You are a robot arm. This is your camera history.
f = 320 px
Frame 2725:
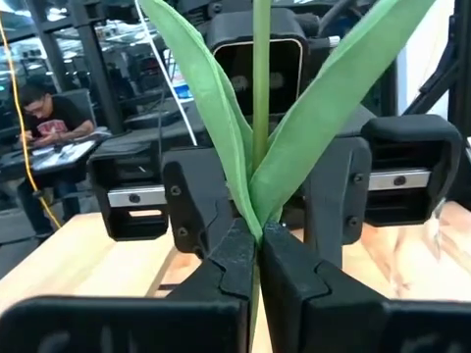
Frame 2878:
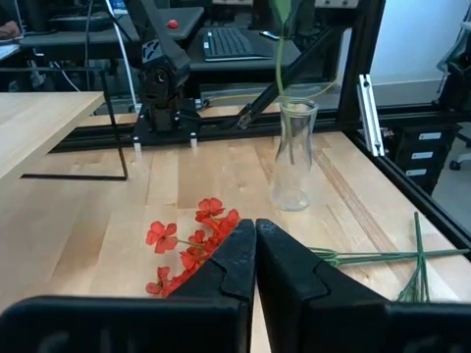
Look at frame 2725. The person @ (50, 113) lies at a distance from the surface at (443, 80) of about 2.529 m.
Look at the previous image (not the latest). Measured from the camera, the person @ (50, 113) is 2.320 m away.
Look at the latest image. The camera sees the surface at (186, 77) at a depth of 0.577 m.
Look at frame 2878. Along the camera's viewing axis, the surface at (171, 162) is 0.563 m out.
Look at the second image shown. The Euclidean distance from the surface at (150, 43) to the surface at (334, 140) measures 0.384 m.
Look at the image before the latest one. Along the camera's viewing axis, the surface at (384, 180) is 0.172 m out.
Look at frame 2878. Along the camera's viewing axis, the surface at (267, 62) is 0.871 m out.
